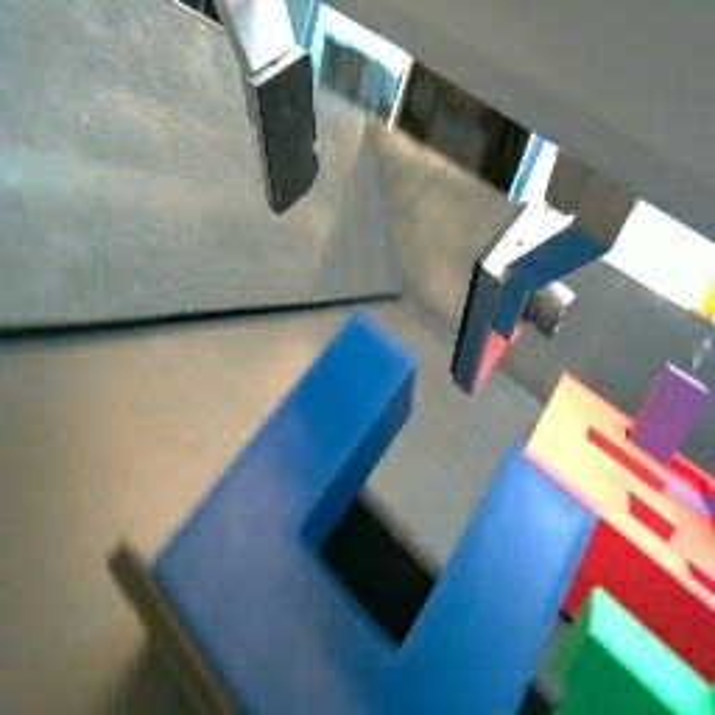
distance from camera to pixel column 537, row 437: 28.5 cm
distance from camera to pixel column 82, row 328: 26.1 cm
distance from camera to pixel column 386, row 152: 62.2 cm
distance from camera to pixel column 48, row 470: 18.4 cm
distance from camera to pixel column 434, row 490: 29.8 cm
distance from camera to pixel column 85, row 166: 27.2 cm
